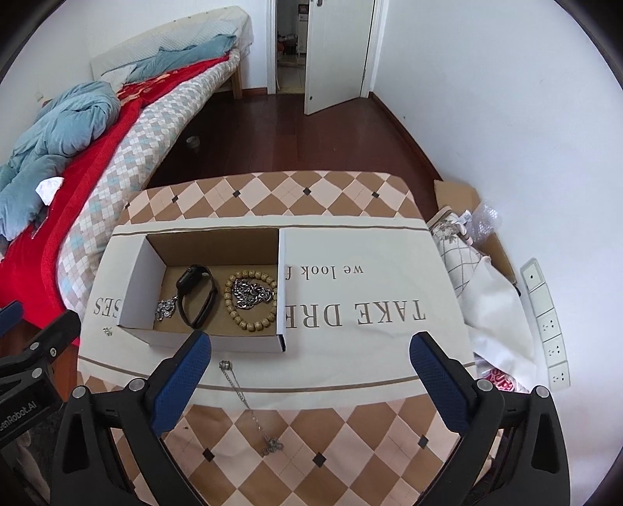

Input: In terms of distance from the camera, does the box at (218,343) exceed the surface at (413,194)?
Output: no
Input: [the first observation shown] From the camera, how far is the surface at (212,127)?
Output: It's roughly 142.0cm from the lens.
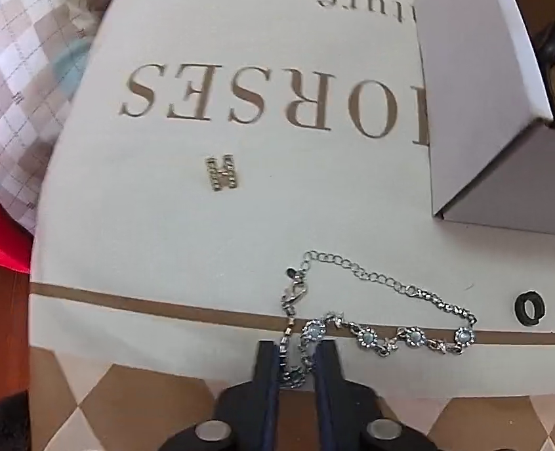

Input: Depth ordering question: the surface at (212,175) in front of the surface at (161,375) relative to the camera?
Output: no
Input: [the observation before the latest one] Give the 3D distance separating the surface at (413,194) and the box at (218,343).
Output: About 118.8cm.
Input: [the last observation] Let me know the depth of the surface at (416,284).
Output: It's 13.6cm away.
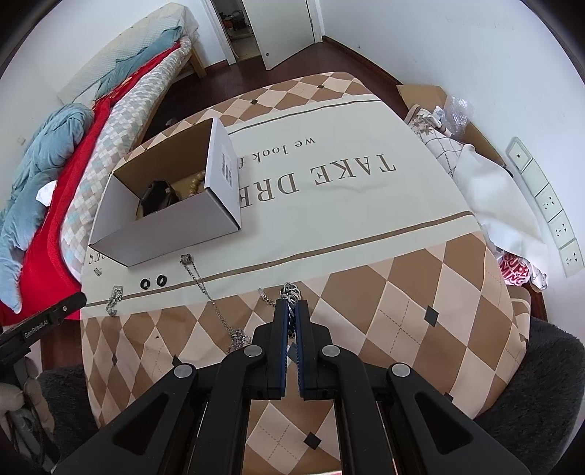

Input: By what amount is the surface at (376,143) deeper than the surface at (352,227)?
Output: Roughly 3.7cm.
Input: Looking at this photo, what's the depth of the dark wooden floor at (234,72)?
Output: That's 145.8cm.
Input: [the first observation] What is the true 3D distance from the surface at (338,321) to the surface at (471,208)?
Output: I get 81.9cm.
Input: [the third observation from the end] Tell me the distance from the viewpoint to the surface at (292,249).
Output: Depth: 33.5cm.
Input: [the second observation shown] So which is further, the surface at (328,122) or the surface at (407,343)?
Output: Probably the surface at (328,122).
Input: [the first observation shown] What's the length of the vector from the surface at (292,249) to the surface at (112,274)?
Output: Just about 30.3cm.
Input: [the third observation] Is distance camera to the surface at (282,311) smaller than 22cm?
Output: yes
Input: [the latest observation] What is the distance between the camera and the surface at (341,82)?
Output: 32.3cm from the camera.
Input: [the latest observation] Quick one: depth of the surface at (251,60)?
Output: Somewhere near 153.8cm.
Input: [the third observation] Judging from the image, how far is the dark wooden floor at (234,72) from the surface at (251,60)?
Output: Estimated: 28.5cm.
